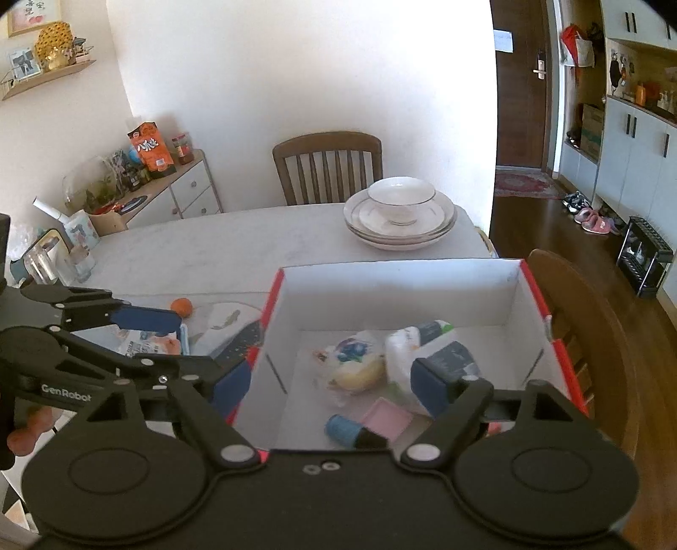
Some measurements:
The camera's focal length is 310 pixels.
camera range to point (x=322, y=111): 110.6 cm
camera range to point (x=375, y=103): 105.7 cm
camera range to point (x=432, y=192): 48.7 cm
camera range to point (x=428, y=276): 33.5 cm
camera range to point (x=290, y=424): 31.6 cm
